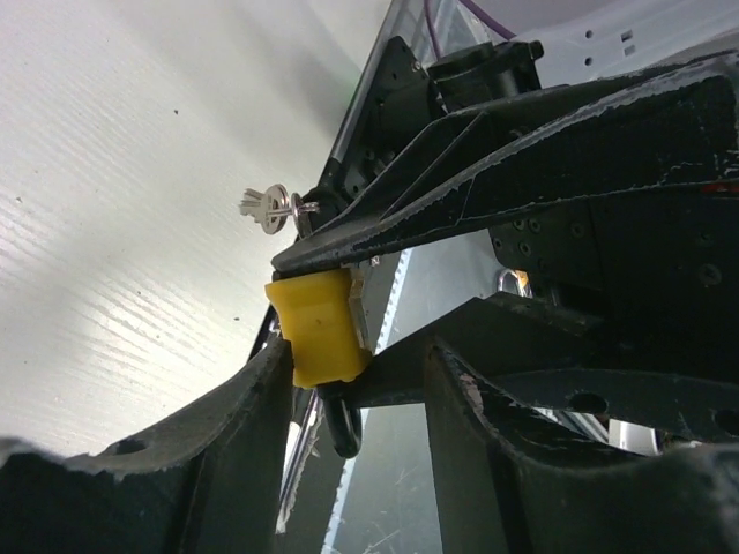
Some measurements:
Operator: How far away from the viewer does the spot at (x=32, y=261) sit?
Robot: 24.1 centimeters
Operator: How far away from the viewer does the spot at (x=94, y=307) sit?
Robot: 26.1 centimeters
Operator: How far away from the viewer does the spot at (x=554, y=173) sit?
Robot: 11.2 centimeters
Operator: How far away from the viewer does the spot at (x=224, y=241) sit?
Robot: 32.9 centimeters
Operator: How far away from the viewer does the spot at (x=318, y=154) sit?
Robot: 40.6 centimeters
